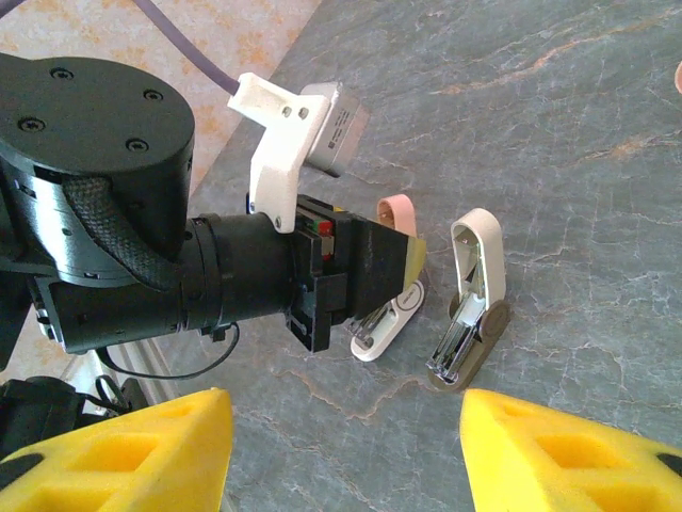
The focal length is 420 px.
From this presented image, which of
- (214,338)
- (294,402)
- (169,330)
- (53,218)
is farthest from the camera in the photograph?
(294,402)

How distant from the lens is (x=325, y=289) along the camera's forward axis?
0.201 m

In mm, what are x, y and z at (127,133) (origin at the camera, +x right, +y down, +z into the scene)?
(-67, -37, 128)

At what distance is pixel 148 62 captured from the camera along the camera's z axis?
0.600 meters

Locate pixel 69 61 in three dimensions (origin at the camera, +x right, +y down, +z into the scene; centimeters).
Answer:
(-9.3, -6.4, 13.9)

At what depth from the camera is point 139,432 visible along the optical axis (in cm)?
7.1

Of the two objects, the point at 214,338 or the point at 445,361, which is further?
the point at 445,361

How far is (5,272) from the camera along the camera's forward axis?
15.6 cm

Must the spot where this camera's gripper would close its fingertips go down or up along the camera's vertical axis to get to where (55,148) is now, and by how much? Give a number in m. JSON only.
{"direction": "up", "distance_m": 0.064}

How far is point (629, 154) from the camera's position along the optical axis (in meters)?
0.247

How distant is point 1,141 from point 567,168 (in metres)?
0.286

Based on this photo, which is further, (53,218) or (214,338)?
(214,338)

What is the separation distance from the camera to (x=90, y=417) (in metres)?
0.390

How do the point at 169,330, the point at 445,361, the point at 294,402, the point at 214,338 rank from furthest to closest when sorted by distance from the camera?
the point at 294,402
the point at 445,361
the point at 214,338
the point at 169,330

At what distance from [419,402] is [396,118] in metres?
0.266

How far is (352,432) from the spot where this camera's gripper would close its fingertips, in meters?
0.210

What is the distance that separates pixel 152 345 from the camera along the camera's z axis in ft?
1.696

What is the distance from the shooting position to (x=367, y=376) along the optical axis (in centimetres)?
29.7

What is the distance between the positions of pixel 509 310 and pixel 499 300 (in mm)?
15

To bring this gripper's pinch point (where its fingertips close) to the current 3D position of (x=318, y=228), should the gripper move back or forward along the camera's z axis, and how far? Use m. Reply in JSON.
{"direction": "forward", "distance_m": 0.109}

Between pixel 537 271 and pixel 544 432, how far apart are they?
20.0 centimetres

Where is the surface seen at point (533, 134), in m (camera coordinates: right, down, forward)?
(0.135, -0.084, 0.297)

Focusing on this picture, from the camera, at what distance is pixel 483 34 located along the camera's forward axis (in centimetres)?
37.9

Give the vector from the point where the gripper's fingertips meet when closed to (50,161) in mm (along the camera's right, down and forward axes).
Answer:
(-80, -60, 19)

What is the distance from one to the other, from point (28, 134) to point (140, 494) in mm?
107

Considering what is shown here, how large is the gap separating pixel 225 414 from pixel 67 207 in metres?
0.081

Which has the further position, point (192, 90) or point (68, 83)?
point (192, 90)
